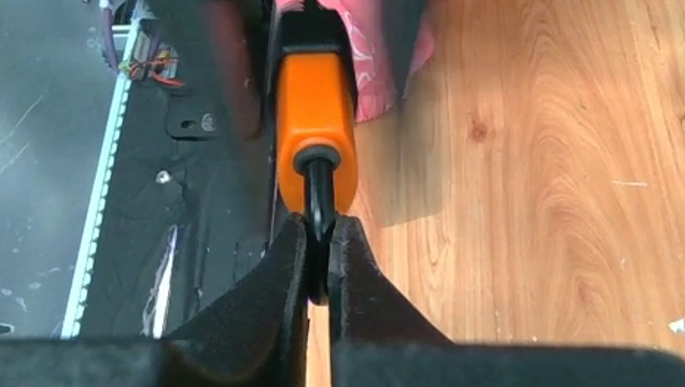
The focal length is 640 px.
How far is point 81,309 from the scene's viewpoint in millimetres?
421

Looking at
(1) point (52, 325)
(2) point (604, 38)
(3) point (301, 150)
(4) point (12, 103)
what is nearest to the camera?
(3) point (301, 150)

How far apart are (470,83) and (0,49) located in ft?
1.244

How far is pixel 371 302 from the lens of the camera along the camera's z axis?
0.092 m

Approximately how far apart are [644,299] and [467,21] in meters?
0.234

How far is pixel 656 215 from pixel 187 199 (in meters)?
0.312

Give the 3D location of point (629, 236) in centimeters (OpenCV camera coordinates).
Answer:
(18.3, 2.7, 40.3)

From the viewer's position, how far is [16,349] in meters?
0.034

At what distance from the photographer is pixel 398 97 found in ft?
0.497

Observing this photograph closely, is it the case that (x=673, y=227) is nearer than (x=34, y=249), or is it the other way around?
(x=673, y=227)

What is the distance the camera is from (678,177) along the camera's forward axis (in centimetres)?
41.4

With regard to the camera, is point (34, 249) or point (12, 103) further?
point (12, 103)

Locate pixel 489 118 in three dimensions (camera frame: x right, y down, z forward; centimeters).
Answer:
(10.5, -5.4, 44.5)

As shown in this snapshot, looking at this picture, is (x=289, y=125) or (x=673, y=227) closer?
(x=289, y=125)

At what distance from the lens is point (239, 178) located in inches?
17.38

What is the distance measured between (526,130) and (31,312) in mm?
354

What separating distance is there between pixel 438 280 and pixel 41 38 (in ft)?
1.221

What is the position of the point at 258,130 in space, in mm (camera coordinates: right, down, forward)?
(-21, -16, 158)

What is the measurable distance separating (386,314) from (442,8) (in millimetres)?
434

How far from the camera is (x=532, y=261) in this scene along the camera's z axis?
0.405 meters

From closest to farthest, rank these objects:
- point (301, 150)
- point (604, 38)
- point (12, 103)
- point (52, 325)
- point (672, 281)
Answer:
point (301, 150) < point (672, 281) < point (52, 325) < point (604, 38) < point (12, 103)

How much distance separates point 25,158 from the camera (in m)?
0.470

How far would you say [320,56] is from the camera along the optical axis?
0.156m
